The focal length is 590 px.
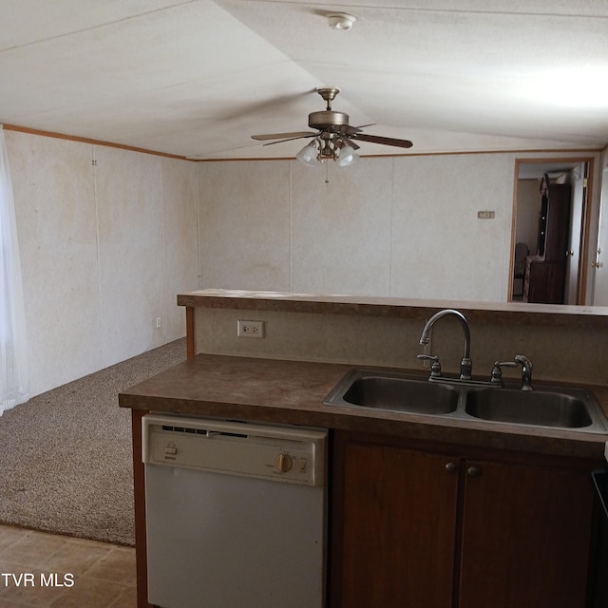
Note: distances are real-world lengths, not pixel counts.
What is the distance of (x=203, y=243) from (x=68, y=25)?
4.83 meters

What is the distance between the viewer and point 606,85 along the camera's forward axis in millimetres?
3277

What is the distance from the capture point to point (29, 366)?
481 centimetres

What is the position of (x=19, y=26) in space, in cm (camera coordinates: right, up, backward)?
(-128, 125, -265)

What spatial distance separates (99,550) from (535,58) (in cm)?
306

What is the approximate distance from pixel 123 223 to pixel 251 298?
3.92 metres

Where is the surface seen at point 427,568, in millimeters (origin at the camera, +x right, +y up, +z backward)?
(371, -791, -1756)

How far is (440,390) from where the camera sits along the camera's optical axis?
2152 millimetres

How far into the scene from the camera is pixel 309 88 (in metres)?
4.52

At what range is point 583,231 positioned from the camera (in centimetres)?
630

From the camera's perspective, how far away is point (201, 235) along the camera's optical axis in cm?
747

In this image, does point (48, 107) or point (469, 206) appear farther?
point (469, 206)

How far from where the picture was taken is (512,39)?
2.53 metres

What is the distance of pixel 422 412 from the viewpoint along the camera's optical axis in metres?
2.20

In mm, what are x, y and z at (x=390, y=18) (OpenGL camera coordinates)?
(362, 1187, -2443)

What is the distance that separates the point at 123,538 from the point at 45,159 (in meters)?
3.40

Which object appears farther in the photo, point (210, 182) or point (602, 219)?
point (210, 182)

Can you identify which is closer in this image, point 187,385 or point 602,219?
point 187,385

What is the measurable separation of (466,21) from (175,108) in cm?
288

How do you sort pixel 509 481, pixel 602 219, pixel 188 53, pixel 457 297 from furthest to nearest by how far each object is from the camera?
1. pixel 457 297
2. pixel 602 219
3. pixel 188 53
4. pixel 509 481

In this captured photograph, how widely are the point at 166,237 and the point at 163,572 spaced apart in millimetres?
5171

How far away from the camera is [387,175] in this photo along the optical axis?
6738 mm

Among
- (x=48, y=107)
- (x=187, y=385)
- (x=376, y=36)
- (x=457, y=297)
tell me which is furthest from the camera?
(x=457, y=297)
